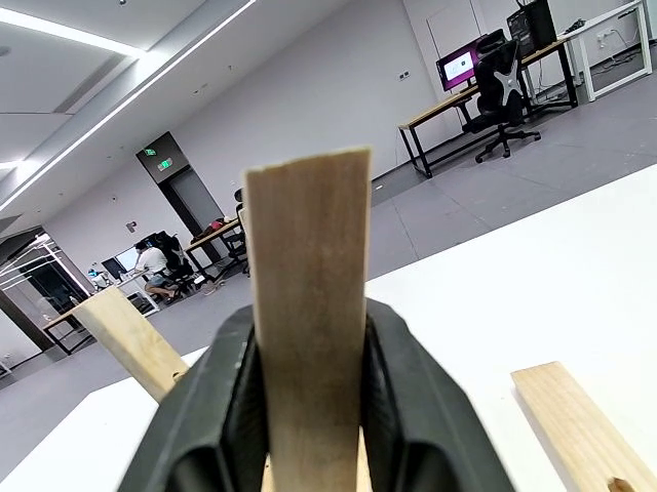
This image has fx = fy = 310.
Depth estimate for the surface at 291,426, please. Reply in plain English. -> Somewhere near 75 millimeters.
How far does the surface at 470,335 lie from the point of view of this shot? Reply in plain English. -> That's 317 millimeters.
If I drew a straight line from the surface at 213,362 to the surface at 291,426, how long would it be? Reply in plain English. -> Approximately 26 millimeters.
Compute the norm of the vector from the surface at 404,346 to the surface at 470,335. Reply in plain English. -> roughly 287 millimeters
